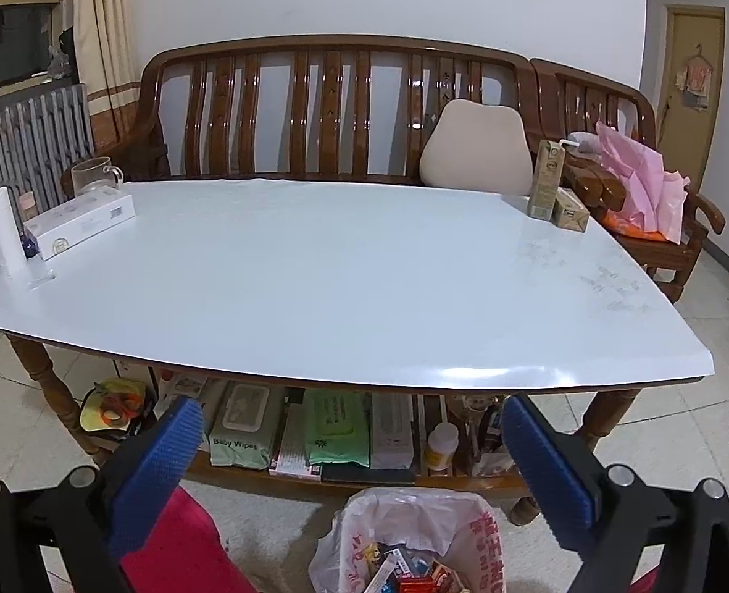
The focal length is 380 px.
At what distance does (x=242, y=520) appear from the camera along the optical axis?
2.107 ft

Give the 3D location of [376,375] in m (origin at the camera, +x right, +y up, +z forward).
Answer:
(0.010, -0.067, 0.316)

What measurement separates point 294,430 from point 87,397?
1.368 ft

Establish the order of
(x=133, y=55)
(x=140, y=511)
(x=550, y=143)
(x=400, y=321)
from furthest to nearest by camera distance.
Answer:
(x=133, y=55)
(x=550, y=143)
(x=400, y=321)
(x=140, y=511)

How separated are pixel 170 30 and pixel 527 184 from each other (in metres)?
1.643

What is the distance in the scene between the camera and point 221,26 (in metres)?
1.237

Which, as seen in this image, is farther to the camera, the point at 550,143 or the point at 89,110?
the point at 89,110

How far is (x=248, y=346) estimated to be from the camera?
1.095 feet

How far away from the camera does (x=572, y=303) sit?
1.318 feet

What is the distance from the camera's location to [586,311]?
15.42 inches

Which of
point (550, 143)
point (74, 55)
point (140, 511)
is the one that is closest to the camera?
point (140, 511)

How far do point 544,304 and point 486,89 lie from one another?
137.2cm

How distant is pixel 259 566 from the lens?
1.855 feet

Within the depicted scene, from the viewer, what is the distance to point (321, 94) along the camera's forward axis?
1373mm

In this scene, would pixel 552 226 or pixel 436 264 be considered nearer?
pixel 436 264

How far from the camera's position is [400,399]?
25.19 inches

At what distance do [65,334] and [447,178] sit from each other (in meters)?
1.244

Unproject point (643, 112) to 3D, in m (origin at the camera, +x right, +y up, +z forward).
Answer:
(1.328, 0.854, 1.267)

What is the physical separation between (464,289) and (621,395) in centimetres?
27.6

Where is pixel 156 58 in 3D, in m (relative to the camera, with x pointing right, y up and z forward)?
(-0.917, 1.059, 1.249)

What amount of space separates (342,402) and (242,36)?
151.2 centimetres

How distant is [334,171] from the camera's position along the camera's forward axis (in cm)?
143.9

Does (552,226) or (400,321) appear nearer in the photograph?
(400,321)
